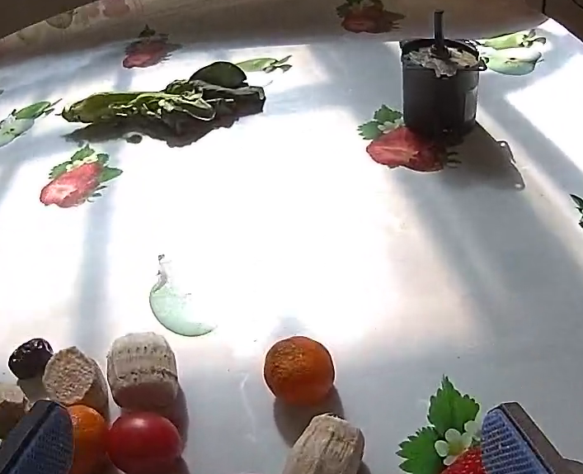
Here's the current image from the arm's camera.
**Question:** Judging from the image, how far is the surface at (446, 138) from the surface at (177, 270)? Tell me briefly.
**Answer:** Roughly 8.4 in in a straight line.

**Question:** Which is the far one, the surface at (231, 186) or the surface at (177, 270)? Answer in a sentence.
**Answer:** That would be the surface at (231, 186).

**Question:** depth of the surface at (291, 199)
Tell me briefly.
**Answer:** 13.0 in.

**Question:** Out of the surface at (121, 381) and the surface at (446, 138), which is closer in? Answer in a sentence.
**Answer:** The closer one is the surface at (121, 381).

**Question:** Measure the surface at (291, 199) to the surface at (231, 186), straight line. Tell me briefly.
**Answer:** About 1.9 in apart.

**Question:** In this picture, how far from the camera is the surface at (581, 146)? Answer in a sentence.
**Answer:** It's about 13.0 in away.

